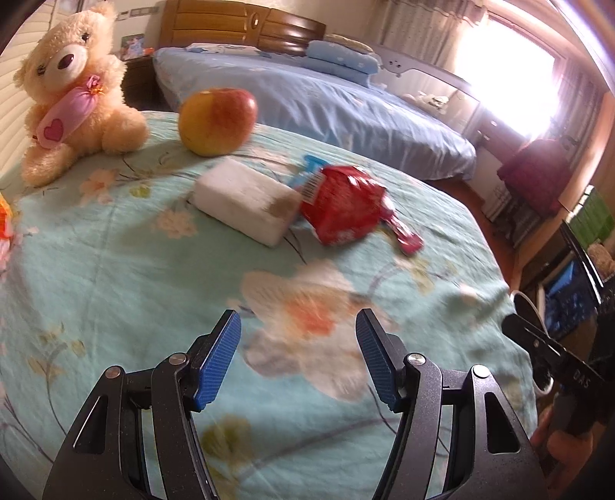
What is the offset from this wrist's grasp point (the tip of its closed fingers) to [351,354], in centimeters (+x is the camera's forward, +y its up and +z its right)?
(0.9, -2.9, 3.5)

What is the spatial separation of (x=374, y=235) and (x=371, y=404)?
0.15 meters

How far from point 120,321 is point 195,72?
0.74 m

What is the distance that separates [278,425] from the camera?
101 mm

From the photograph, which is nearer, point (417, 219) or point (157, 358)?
point (157, 358)

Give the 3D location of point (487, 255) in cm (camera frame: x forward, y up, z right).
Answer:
(27.8, -0.3, 29.4)

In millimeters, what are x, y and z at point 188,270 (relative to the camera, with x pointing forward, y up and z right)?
(149, -11, -73)

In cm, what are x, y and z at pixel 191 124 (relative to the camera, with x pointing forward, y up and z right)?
(20.5, 13.5, -11.0)

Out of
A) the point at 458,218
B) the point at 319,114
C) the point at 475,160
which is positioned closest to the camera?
the point at 458,218

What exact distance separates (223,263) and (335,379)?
0.11 m

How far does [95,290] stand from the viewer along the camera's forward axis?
0.376ft

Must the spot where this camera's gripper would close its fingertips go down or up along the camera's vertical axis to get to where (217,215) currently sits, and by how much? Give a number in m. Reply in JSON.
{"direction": "up", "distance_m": 0.065}

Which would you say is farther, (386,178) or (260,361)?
(386,178)

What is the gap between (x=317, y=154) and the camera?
0.31 m

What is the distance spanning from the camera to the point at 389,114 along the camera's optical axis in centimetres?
56.7

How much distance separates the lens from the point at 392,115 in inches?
22.65

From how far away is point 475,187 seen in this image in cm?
197.4

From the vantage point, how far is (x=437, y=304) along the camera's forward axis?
186mm

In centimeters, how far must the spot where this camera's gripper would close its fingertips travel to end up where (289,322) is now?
1.7

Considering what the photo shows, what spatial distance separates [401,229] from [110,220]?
281 millimetres

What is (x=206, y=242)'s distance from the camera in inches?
6.60

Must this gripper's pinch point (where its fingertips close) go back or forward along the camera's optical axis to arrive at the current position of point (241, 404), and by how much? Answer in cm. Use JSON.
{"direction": "back", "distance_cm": 2.6}

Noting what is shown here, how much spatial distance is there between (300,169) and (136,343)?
0.24 meters

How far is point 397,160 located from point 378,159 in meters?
0.12

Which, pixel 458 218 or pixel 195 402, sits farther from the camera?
pixel 458 218

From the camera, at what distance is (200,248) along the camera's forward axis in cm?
16.3

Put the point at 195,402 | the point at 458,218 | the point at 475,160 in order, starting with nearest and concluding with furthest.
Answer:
1. the point at 195,402
2. the point at 458,218
3. the point at 475,160
